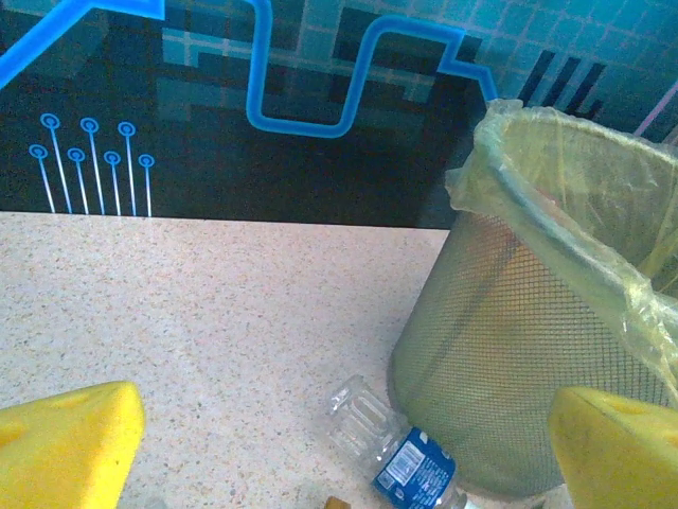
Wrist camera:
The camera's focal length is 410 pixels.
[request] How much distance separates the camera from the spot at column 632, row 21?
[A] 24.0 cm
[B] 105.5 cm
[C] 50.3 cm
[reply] C
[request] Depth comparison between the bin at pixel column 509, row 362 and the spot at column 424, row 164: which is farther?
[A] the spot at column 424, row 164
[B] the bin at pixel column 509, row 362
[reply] A
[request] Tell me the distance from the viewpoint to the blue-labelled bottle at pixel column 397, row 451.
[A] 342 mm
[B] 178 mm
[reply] A
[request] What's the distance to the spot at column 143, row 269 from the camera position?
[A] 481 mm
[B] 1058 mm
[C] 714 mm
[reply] A
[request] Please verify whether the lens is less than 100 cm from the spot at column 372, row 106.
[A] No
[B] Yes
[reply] B
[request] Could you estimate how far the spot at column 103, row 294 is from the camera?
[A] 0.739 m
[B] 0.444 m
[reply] B
